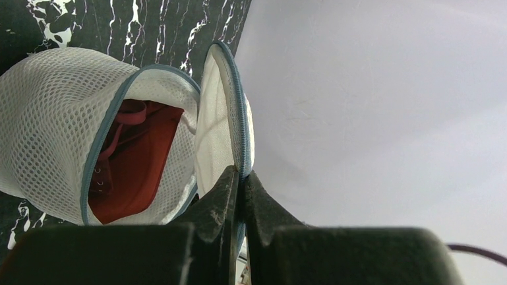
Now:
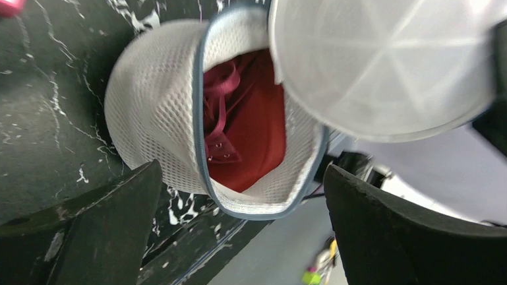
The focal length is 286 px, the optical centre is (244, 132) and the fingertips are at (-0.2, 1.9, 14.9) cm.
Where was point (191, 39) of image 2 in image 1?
[119, 70]
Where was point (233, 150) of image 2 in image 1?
[110, 179]
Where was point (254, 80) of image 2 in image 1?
[150, 127]
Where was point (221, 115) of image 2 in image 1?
[114, 141]
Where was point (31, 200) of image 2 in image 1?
out of view
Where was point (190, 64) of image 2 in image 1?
[115, 87]
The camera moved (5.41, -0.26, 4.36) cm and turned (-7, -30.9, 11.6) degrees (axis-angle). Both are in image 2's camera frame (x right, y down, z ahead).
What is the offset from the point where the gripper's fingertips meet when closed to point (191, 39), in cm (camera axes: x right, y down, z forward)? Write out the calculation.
In image 1: (119, 70)
Lens distortion: small
With the camera's turn undone = (119, 70) rotated by (7, 30.9, -11.6) degrees = (266, 49)
Disparity in x = 266 − 191 = 75 px
Pixels from centre = 266 − 244 = 22 px
Depth = (focal length × move right − pixels from centre × move ahead) ÷ disparity = (286 × 5.41 − 22 × 4.36) ÷ 75 = (1547.26 − 95.92) ÷ 75 = 1451.34 ÷ 75 = 19.4 cm
Right of the camera = (x − centre x) × depth ÷ focal length = (191 − 244) × 19.4 ÷ 286 = -3.6 cm
Down from the camera = (y − centre y) × depth ÷ focal length = (39 − 132) × 19.4 ÷ 286 = -6.3 cm
From the fingertips = (right, down, depth) − fingertips = (-3.6, -6.3, 19.4) − (-0.2, 1.9, 14.9) = (-3.4, -8.2, 4.5) cm
If I closed now, would that point be between the fingertips? no
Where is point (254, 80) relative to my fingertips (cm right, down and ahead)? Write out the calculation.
In image 1: (150, 127)
Lens distortion: small
With the camera's turn undone = (150, 127) rotated by (7, 30.9, -11.6) degrees = (305, 95)
Disparity in x = 305 − 254 = 51 px
Pixels from centre = 305 − 244 = 61 px
Depth = (focal length × move right − pixels from centre × move ahead) ÷ disparity = (286 × 5.41 − 61 × 4.36) ÷ 51 = (1547.26 − 265.96) ÷ 51 = 1281.3 ÷ 51 = 25.1 cm
Right of the camera = (x − centre x) × depth ÷ focal length = (254 − 244) × 25.1 ÷ 286 = 0.9 cm
Down from the camera = (y − centre y) × depth ÷ focal length = (80 − 132) × 25.1 ÷ 286 = -4.6 cm
From the fingertips = (right, down, depth) − fingertips = (0.9, -4.6, 25.1) − (-0.2, 1.9, 14.9) = (1.1, -6.5, 10.2) cm
If I closed now, would that point be between the fingertips? no
